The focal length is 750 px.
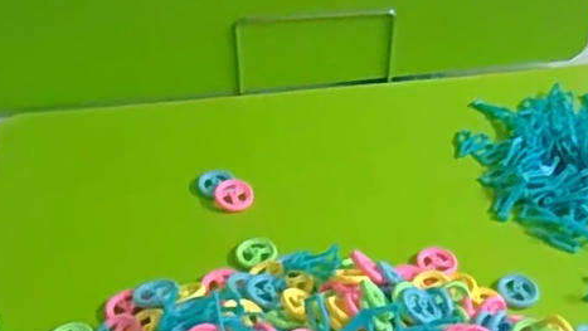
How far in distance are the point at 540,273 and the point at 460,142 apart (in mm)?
150

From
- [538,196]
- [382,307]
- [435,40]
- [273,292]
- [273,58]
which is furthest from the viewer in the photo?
[435,40]

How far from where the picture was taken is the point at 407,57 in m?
0.822

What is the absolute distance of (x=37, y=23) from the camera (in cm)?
78.1

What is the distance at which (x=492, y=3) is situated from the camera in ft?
2.499

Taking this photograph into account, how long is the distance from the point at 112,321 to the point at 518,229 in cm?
30.2

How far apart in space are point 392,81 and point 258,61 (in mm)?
133

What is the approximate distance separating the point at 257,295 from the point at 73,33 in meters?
0.426

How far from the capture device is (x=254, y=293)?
1.631 feet

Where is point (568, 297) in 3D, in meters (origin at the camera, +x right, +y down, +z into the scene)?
(0.197, 0.095, 0.516)

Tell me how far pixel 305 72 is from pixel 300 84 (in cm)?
1.3

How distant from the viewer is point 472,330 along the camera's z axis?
0.421m

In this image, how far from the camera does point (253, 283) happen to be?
0.501 m

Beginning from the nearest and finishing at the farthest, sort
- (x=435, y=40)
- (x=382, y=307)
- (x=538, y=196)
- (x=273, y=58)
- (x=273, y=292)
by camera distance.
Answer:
(x=382, y=307), (x=273, y=292), (x=538, y=196), (x=273, y=58), (x=435, y=40)

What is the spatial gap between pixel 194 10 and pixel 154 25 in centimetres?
4.6

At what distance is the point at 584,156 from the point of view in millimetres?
586

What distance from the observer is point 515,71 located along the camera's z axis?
2.327 feet

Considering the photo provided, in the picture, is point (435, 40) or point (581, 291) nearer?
point (581, 291)

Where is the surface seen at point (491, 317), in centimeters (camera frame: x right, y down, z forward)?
(12.6, 9.7, 46.5)

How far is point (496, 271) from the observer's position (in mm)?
555

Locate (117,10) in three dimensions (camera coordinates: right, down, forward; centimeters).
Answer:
(-18.2, -16.2, 81.4)

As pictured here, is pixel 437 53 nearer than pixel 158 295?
No

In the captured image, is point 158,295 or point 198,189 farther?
point 198,189
